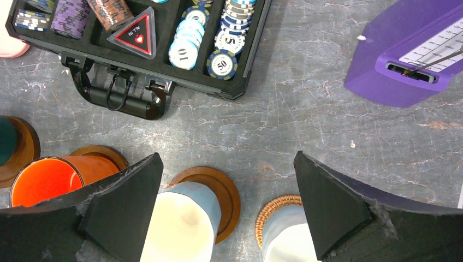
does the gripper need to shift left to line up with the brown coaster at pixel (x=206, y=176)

Yes

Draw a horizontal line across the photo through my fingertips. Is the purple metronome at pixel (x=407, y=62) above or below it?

Above

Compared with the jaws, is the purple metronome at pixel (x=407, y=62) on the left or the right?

Right

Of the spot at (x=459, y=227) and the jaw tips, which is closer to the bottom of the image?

The spot at (x=459, y=227)

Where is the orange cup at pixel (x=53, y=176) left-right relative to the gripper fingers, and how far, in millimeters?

216 millimeters to the left

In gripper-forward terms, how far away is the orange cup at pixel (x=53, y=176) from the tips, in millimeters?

~58 millimeters

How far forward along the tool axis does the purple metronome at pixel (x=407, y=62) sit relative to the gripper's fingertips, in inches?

~5.4 inches

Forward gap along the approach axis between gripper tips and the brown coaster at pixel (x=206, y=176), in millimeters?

~78 millimeters

